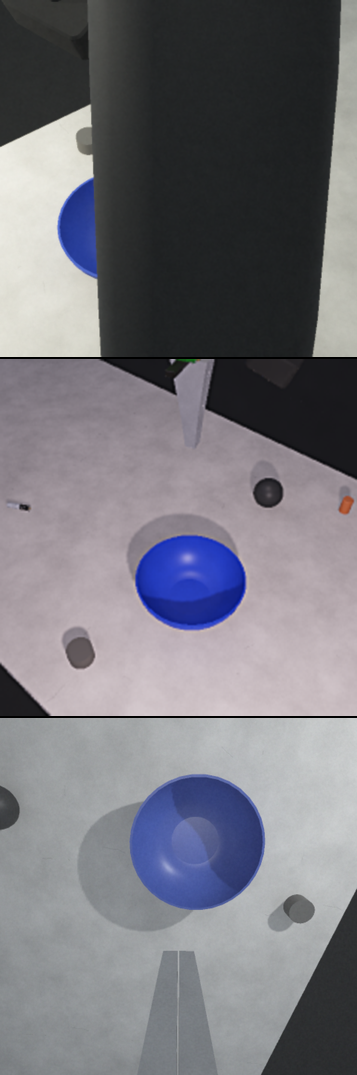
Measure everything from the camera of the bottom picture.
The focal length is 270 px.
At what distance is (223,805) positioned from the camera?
35.9 centimetres

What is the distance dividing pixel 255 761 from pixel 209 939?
0.877 feet

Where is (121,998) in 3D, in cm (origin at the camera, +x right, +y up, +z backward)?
(-10.3, -18.1, -48.8)

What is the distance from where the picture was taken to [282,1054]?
5.289 ft

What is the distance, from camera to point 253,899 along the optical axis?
0.422 metres

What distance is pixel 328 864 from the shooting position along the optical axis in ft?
1.321

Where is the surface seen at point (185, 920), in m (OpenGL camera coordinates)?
(0.011, -0.039, -0.435)

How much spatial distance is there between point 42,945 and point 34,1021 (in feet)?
0.540

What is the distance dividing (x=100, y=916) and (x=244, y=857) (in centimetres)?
23.8

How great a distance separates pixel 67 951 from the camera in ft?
1.496

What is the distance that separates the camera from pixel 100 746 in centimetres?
35.2

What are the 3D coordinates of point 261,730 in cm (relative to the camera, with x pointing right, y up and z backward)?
(10.5, 20.9, -34.5)

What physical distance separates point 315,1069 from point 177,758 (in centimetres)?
197.5

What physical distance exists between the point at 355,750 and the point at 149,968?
434 mm

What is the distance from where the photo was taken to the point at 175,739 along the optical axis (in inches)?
13.74

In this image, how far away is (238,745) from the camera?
0.351m

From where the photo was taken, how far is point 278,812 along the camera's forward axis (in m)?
0.378

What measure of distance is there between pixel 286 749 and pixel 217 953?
1.025 feet
